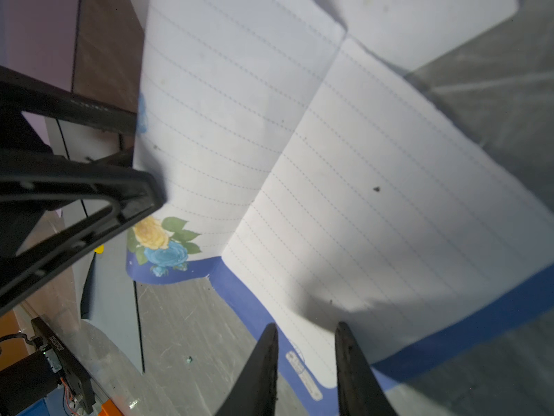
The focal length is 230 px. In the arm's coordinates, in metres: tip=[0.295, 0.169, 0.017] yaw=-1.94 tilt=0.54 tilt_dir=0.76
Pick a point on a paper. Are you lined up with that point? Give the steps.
Paper: pixel (337, 210)
Going straight down, the gripper lands at: (317, 321)
Gap right in the image ≈ 0.008 m
Gap up in the image ≈ 0.049 m
Image right, in the arm's axes = (cos(yaw), sin(yaw)) = (cos(-1.94), sin(-1.94)) = (-0.361, -0.933)
Image up, in the arm's axes = (-sin(yaw), cos(yaw)) = (0.933, -0.361)
Move = gap right · image right + gap up · image up = 0.008 · (-0.361, -0.933) + 0.049 · (0.933, -0.361) = (0.043, -0.025) m
Target = tip + move = (0.295, 0.169) + (0.043, -0.025) = (0.338, 0.144) m
Length of the move = √(0.043² + (-0.025)²) = 0.050 m
Lined up (within 0.02 m)? 0.050 ≥ 0.02, so no
